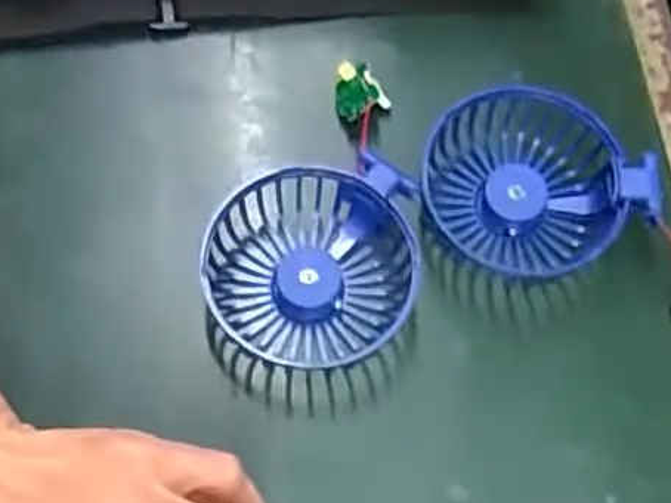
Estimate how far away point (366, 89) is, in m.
0.403
